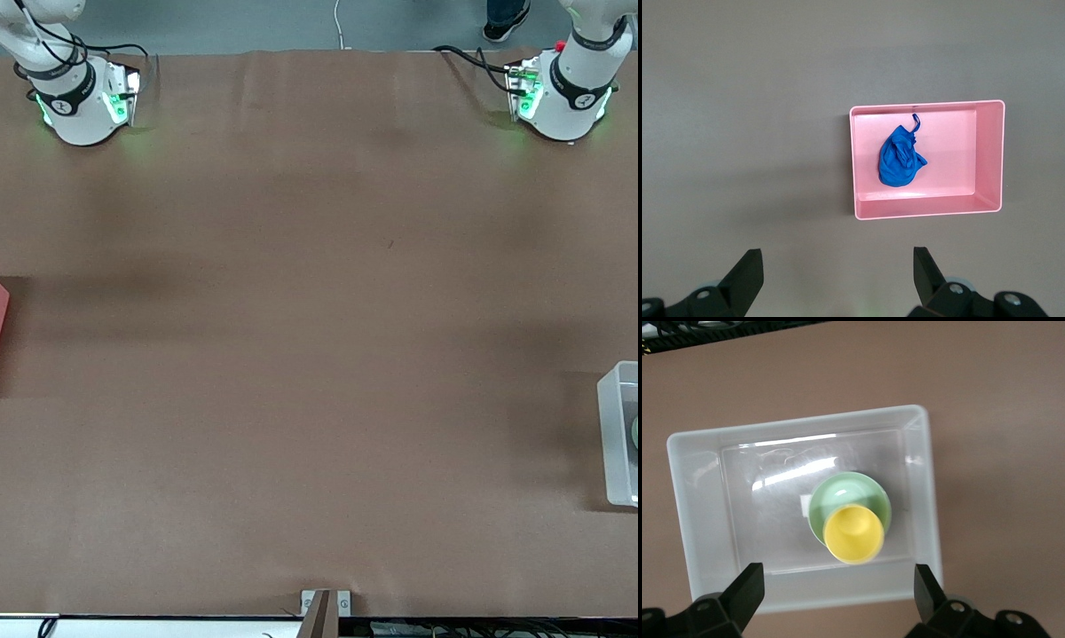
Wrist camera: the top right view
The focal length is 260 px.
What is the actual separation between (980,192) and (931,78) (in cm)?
29.9

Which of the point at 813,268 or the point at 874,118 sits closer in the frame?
the point at 874,118

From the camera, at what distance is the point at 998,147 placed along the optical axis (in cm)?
54.3

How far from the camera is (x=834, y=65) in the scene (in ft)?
1.941

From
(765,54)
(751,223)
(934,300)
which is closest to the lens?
(934,300)

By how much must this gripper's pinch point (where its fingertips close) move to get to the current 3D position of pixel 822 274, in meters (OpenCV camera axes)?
(-0.073, 0.239, 0.497)

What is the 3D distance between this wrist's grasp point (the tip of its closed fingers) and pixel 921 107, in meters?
0.469

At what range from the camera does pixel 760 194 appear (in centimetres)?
62.9

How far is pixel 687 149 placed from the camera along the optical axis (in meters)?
0.611

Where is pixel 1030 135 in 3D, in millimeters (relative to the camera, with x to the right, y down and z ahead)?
(431, -59, 621)

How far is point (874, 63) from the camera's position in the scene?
59.2 cm

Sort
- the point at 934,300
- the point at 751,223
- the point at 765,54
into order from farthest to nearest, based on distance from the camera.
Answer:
the point at 751,223 → the point at 765,54 → the point at 934,300

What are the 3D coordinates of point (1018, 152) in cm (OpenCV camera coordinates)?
(40.3, -1.8, 62.6)

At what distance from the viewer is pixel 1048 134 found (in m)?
0.621

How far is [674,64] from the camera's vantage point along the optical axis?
585mm

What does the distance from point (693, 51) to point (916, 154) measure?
1.852 feet

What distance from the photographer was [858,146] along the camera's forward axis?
61.9 centimetres

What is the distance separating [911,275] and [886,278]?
66 mm

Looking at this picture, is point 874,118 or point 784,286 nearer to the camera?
point 874,118

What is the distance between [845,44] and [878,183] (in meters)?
0.338

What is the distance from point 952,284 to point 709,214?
66.8 centimetres

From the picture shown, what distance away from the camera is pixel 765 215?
637 mm

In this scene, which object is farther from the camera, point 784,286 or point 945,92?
point 784,286

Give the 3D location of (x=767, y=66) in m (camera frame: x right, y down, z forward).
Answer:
(-0.203, -0.216, 0.589)

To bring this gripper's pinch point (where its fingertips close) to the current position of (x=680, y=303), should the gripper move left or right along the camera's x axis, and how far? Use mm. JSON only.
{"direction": "left", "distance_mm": 61}

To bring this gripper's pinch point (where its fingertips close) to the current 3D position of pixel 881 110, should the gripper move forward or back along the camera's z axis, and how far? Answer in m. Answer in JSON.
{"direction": "forward", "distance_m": 0.413}

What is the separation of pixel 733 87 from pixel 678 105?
0.138 meters
